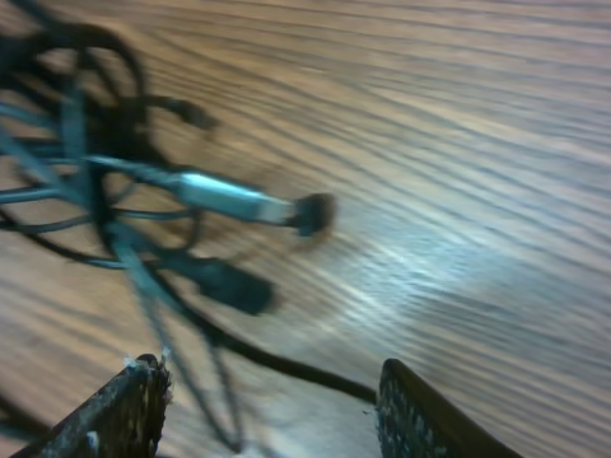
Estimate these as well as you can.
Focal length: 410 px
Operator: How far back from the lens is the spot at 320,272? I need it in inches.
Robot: 7.6 inches
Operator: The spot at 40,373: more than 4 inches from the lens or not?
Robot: yes
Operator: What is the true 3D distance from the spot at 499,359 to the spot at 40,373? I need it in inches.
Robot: 9.4 inches
